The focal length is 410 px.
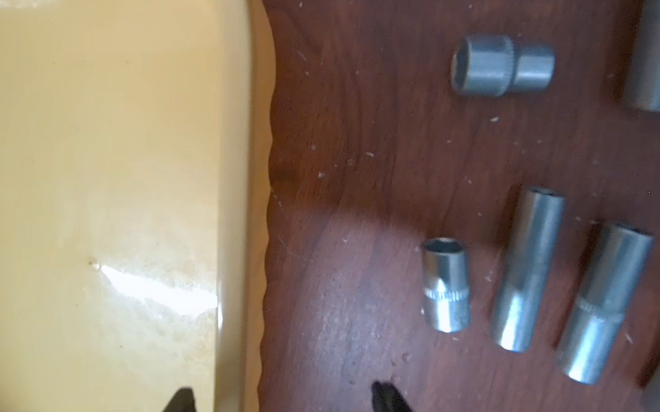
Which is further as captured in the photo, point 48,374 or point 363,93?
point 48,374

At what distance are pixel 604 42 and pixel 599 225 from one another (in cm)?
4.9

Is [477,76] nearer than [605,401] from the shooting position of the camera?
Yes

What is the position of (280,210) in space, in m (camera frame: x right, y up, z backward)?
(-0.018, -0.001, -0.143)

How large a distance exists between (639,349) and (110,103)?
0.621ft

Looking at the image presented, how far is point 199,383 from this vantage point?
0.163 metres

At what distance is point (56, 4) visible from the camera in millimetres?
133

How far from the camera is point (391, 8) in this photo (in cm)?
12.4

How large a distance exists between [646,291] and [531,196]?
0.153ft

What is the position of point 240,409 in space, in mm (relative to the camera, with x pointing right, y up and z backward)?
(-18, -37, -81)

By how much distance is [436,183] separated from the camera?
135 millimetres

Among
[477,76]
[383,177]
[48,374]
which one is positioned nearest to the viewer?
[477,76]

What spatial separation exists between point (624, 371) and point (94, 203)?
0.188 meters

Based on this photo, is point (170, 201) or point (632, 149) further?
point (170, 201)

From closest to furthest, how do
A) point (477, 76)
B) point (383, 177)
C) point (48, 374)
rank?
point (477, 76), point (383, 177), point (48, 374)

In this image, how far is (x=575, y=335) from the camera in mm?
133

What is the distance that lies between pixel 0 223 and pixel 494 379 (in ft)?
0.643

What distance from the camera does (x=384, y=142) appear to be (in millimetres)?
134

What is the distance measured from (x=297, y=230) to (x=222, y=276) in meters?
0.068

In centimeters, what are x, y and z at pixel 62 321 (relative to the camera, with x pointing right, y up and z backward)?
(-11.2, -4.4, -16.4)

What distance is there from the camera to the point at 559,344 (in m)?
0.138

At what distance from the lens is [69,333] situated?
0.165 metres

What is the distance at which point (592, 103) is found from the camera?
4.86 inches
